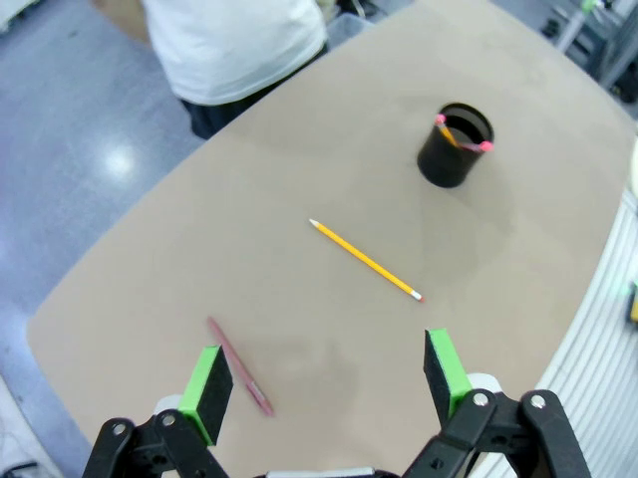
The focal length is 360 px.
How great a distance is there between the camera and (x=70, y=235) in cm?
146.6

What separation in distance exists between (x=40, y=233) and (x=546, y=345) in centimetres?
204.5

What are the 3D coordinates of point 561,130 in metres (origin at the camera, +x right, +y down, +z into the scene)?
(0.470, -0.225, 0.574)

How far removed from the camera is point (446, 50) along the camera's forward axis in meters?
0.620

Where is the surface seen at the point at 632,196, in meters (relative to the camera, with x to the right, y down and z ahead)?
(0.819, -0.130, 0.691)

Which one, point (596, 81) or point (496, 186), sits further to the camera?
point (596, 81)

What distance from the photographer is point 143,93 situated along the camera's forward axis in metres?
1.737

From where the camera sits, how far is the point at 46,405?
1.199m

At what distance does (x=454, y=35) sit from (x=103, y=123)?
1823mm

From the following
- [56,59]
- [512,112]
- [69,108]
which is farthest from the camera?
[56,59]

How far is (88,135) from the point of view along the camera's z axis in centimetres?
164.6

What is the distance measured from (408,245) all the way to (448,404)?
398 millimetres

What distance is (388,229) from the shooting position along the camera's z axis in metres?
0.493

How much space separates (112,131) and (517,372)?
201.8 cm

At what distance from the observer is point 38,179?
1554 millimetres

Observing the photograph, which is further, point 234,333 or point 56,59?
point 56,59

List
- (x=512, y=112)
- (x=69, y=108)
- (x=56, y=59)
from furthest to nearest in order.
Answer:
(x=56, y=59)
(x=69, y=108)
(x=512, y=112)

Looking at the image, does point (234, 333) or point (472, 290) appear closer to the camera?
point (234, 333)

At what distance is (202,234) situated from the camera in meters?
0.480

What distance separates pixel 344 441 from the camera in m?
0.402

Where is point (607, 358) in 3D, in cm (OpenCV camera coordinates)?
(60.3, 23.6, 56.4)

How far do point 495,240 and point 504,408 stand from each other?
1.500 ft

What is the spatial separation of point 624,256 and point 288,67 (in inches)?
34.87
